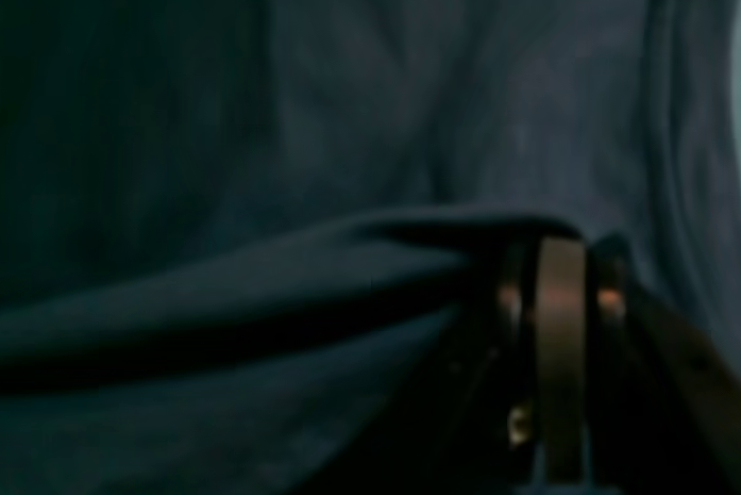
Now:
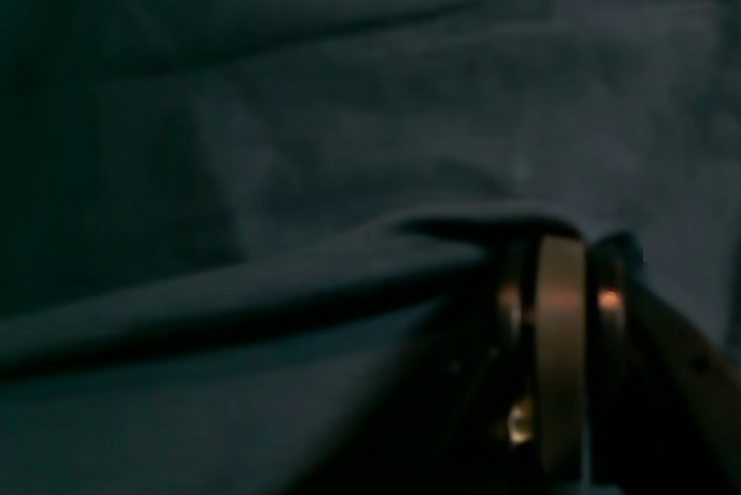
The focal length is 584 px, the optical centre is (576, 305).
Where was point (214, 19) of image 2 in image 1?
out of view
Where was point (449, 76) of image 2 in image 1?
out of view
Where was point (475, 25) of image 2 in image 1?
out of view
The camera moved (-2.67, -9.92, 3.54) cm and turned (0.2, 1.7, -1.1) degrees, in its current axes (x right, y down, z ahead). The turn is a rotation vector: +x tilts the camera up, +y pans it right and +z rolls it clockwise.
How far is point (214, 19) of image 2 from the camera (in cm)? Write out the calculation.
Match in image 1: out of view, so can't triangulate
Depth by eye ≈ 15.8 cm
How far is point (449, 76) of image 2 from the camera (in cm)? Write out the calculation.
Match in image 1: out of view, so can't triangulate
Depth by eye ≈ 15.7 cm
